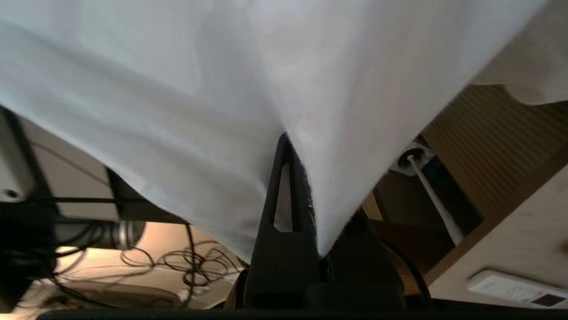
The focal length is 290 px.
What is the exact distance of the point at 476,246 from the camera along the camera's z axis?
1.307 feet

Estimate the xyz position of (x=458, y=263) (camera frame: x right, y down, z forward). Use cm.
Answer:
(26.1, 15.5, 42.4)

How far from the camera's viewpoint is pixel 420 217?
0.693 meters

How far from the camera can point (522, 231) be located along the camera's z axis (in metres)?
0.379

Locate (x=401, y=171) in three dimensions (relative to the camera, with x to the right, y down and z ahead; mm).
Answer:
(325, 32, 794)

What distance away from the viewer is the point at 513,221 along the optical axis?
36.6cm

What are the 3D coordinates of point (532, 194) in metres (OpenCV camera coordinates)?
(0.296, 0.041, 0.336)

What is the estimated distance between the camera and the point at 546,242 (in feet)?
1.298

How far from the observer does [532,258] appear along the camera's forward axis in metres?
0.419

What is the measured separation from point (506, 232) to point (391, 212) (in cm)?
31.9

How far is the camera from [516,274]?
44.5 cm

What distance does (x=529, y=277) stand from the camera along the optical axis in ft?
1.483

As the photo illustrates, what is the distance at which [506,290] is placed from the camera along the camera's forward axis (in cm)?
44.5
